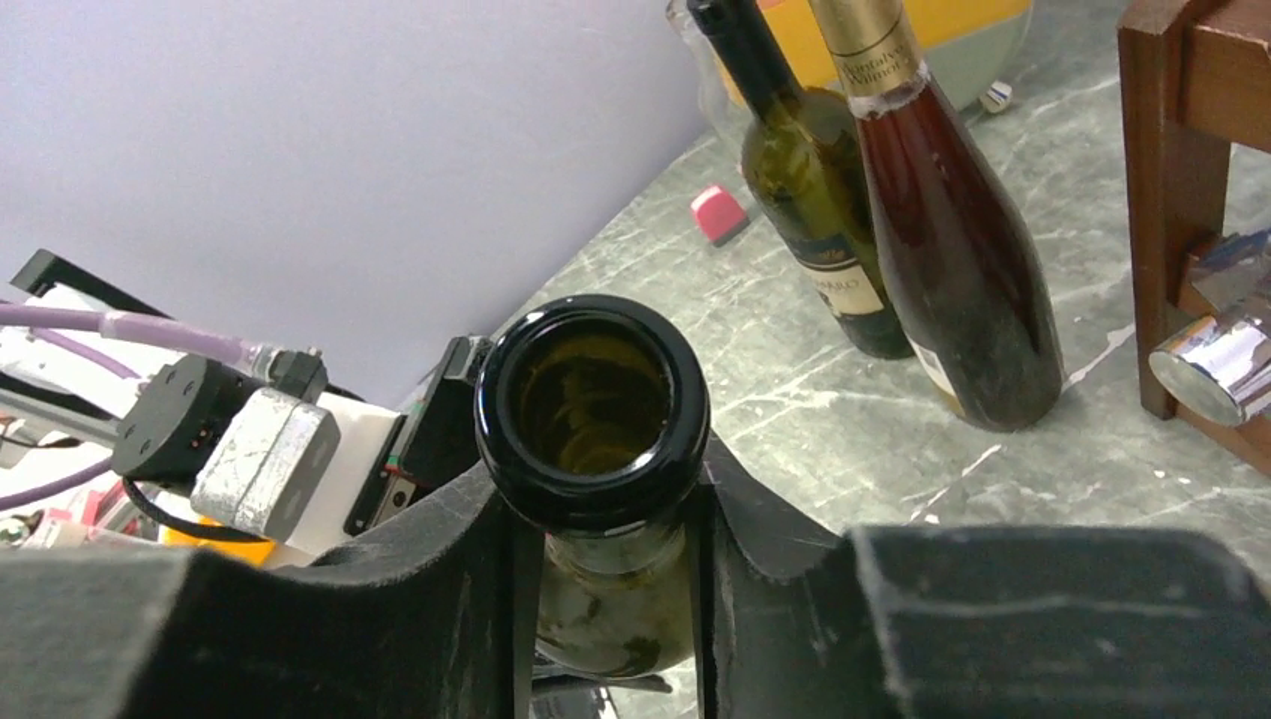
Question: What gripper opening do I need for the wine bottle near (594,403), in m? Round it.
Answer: Just about 0.03 metres.

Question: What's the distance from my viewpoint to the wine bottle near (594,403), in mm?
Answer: About 122 millimetres from the camera.

